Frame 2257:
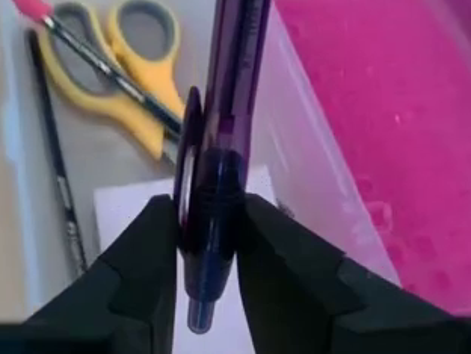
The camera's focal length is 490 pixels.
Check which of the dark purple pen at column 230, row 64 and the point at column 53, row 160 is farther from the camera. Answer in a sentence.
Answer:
The point at column 53, row 160 sits farther back.
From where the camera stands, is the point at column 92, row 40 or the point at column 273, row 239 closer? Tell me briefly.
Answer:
The point at column 273, row 239, it seems.
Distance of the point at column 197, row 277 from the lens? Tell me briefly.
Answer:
11.1 cm.
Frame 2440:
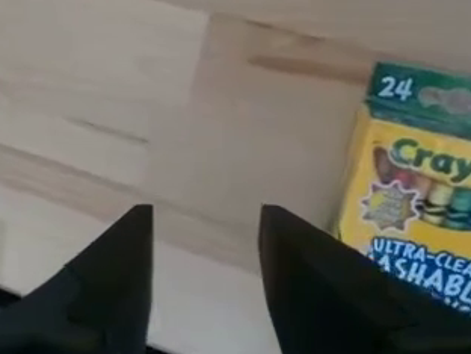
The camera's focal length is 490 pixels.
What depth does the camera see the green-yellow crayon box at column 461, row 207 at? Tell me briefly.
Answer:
Maybe 19.9 cm.
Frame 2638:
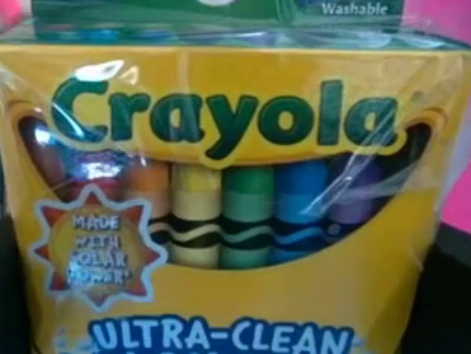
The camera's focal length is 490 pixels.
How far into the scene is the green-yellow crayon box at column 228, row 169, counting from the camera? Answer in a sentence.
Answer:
I'd estimate 7.1 cm.
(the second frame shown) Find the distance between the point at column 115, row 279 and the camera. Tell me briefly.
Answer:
Close to 6.8 cm.
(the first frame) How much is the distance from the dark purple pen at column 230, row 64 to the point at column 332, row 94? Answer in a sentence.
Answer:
I'd say 19.5 cm.
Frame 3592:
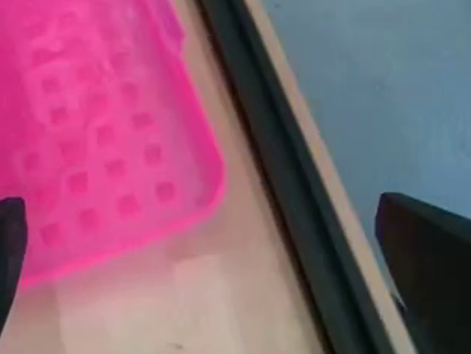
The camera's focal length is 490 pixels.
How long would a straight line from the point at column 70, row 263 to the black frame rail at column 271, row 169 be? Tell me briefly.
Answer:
Close to 9.5 cm.
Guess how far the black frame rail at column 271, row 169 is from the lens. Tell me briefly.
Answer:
Close to 21.9 cm.
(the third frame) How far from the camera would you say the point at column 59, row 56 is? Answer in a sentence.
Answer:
I'd say 6.3 cm.
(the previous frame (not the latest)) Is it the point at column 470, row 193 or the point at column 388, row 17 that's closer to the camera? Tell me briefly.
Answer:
Looks like the point at column 388, row 17.
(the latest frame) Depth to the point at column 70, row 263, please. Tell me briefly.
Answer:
Approximately 20.0 cm.
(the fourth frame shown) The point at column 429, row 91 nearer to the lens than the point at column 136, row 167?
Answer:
no
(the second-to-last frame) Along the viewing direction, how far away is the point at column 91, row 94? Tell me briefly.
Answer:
Estimated at 6.5 cm.
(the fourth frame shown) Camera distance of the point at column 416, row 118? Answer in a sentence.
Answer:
It's 101.2 cm away.
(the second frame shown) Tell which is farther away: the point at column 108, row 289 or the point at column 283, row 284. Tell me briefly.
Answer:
The point at column 283, row 284, by depth.
